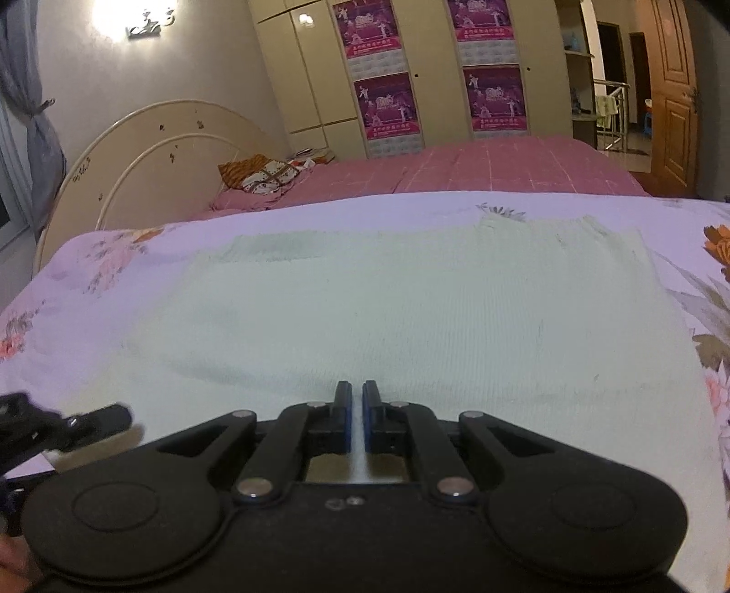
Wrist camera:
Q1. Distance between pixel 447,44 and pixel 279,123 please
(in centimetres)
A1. About 129.6 cm.

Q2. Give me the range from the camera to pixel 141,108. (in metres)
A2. About 1.053 m.

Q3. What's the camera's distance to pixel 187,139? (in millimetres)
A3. About 1338 mm.

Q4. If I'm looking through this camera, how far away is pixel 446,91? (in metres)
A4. About 1.816 m.

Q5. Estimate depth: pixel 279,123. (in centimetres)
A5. About 213.3 cm.

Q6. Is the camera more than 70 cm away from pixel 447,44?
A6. Yes.

